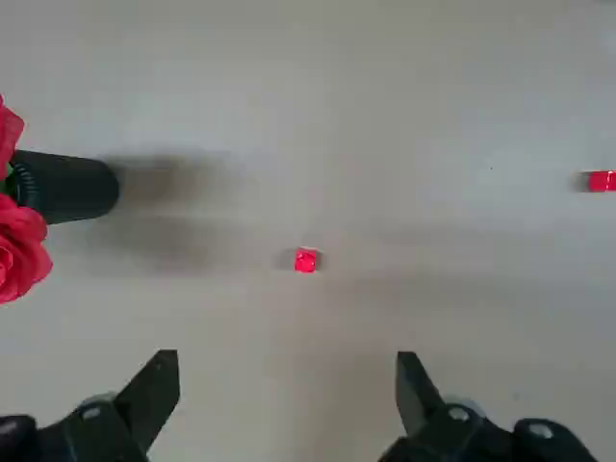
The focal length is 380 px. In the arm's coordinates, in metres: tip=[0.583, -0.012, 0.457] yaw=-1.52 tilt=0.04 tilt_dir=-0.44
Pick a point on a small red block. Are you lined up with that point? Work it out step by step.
Small red block: pixel (306, 257)
Where the gripper would land: (304, 240)
Offset right in the image ≈ 0.003 m
Offset up in the image ≈ -0.021 m
Image right, in the arm's axes = (cos(yaw), sin(yaw)) = (cos(-1.52), sin(-1.52)) = (0.051, -0.999)
Image up, in the arm's axes = (-sin(yaw), cos(yaw)) = (0.999, 0.051)
Move = offset right * image right + offset up * image up = 0.003 * (0.051, -0.999) + (-0.021) * (0.999, 0.051) = (-0.021, -0.004) m
New position = tip + move = (0.583, -0.012) + (-0.021, -0.004) = (0.562, -0.016) m
Length of the move = sqrt((-0.021)^2 + (-0.004)^2) = 0.021 m
Lined up (within 0.02 m)? 0.021 >= 0.02, so no
